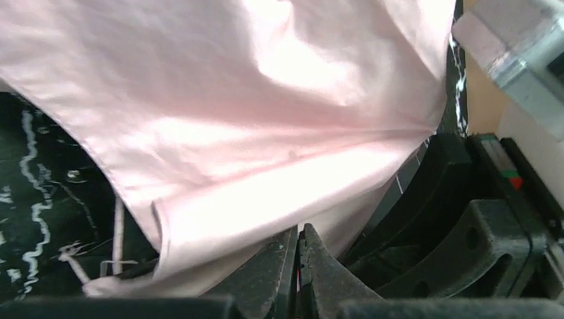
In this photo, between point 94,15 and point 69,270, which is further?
point 69,270

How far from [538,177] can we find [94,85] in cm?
14.5

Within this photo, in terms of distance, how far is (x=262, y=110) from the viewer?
5.22 inches

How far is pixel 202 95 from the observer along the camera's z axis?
0.13 m

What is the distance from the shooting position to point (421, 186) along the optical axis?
16.5 cm

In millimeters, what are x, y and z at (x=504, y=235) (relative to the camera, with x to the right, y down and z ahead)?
(68, 23, 118)

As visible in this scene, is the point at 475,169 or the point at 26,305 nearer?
the point at 26,305

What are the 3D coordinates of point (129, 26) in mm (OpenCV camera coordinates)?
(-41, -36, 112)

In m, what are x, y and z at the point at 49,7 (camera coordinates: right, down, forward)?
(-0.058, -0.038, 0.104)

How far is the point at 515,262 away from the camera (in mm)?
118

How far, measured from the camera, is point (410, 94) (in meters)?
0.14

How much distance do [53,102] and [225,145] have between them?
49 mm

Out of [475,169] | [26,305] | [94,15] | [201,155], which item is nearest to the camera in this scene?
[26,305]

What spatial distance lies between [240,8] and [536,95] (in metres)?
0.08

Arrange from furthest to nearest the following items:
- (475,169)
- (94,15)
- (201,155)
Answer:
(475,169) > (201,155) > (94,15)

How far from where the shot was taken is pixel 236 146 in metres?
0.13

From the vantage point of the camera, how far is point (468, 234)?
129 millimetres

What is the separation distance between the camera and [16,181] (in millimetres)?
152

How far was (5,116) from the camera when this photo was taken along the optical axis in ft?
0.49

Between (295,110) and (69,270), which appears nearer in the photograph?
(295,110)

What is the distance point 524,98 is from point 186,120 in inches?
3.89

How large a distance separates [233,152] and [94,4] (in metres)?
0.06

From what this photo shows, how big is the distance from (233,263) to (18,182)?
8.7 centimetres
